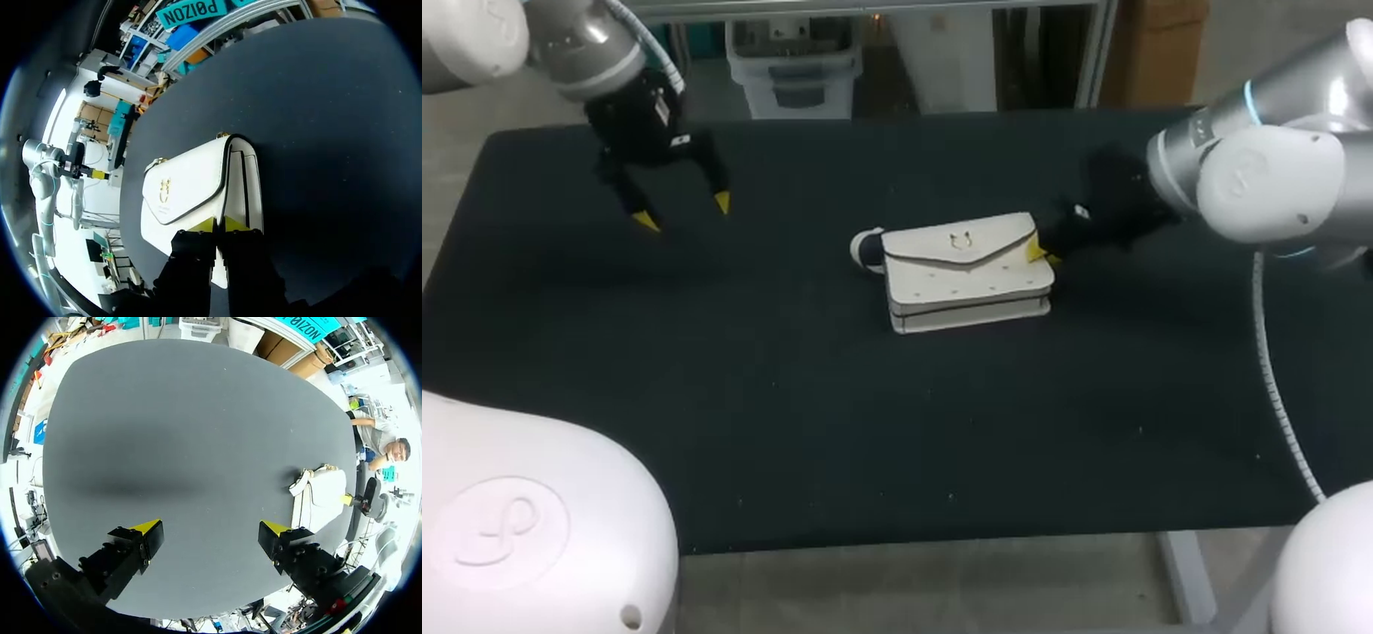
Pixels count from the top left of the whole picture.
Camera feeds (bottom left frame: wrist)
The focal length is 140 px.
- Work out how far the spot at pixel column 283, row 472 is from the camera's viewpoint. A rough figure will do.
- 27 centimetres or so.
- What's the depth of the spot at pixel column 198, row 499 in this frame? A rough figure will do.
- Estimated at 22 centimetres.
- Find the distance between the spot at pixel column 242, row 371 and the spot at pixel column 257, row 451. A rough figure will do.
- Around 18 centimetres, point to point.
- Depth of the spot at pixel column 233, row 445 from the viewer? A rough figure will do.
- Somewhere near 23 centimetres.
